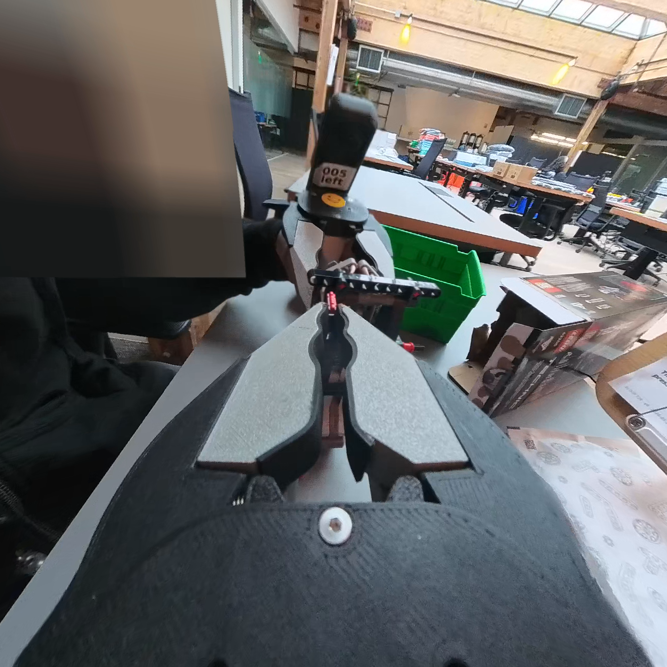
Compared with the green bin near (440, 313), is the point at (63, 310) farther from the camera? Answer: no
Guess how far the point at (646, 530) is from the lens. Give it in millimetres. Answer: 243 mm
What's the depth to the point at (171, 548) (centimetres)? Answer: 4.7 cm
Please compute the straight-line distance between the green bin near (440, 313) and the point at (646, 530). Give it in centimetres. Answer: 29.3 cm
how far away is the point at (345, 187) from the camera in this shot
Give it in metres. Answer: 0.299 m
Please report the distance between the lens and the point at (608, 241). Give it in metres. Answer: 4.519 m
